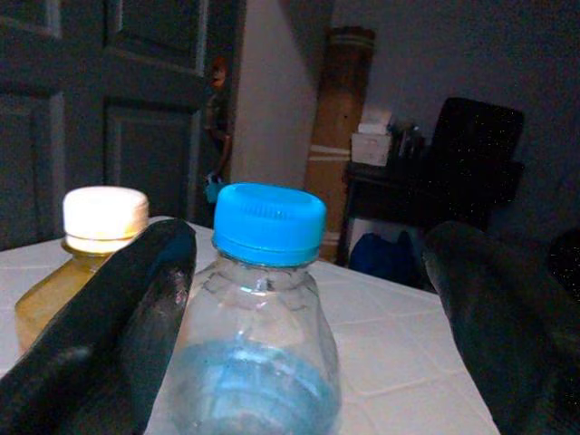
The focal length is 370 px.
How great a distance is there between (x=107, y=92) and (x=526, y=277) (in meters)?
0.74

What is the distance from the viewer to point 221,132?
3.273 feet

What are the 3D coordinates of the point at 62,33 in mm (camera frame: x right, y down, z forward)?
(-356, -282, 574)

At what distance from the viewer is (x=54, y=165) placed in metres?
0.60

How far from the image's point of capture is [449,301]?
8.7cm

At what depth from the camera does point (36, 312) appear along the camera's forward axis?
145 millimetres

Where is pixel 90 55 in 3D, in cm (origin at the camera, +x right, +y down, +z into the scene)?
(-33.9, -26.8, 62.3)

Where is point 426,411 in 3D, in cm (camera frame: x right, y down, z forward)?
(12.4, 18.1, 33.1)

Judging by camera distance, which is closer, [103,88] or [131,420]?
[131,420]

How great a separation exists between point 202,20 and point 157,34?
16.2cm

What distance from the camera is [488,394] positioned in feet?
0.25

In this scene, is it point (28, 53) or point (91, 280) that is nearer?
point (91, 280)

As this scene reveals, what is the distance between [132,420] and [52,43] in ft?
2.20

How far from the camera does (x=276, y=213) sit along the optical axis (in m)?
0.10

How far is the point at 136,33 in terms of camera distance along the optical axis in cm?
70.2

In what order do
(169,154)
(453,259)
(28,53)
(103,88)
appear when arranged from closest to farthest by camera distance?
(453,259)
(28,53)
(103,88)
(169,154)

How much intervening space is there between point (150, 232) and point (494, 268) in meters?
0.07

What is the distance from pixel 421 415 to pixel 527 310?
0.32m

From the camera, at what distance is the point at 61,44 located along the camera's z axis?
0.57 m

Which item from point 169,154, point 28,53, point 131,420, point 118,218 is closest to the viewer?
point 131,420

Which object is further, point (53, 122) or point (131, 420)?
point (53, 122)

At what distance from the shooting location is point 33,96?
0.55m

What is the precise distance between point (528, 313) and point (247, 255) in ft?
0.22
